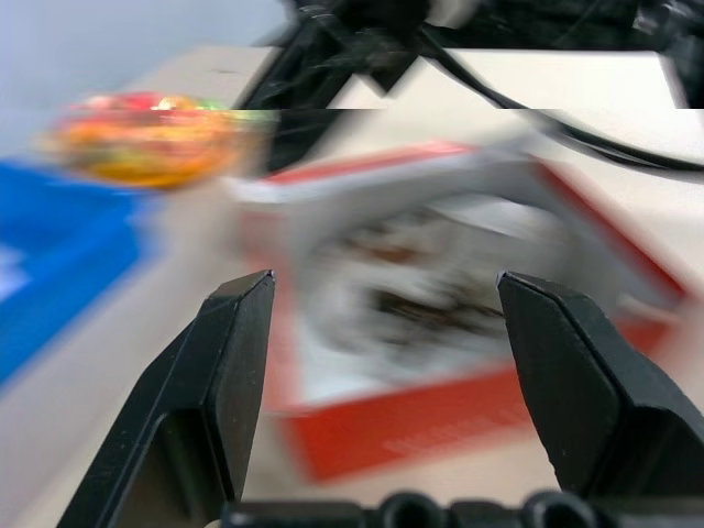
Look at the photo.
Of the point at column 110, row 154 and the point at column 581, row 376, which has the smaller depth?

The point at column 581, row 376 is nearer the lens.

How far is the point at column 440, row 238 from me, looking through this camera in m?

Depth: 0.255 m.

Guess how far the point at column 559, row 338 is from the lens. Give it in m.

The point at column 559, row 338 sits about 0.074 m away.

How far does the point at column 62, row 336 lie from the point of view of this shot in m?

About 0.308 m.

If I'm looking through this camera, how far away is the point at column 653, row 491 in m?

0.061 m, roughly.

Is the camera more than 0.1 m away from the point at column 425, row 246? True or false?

true

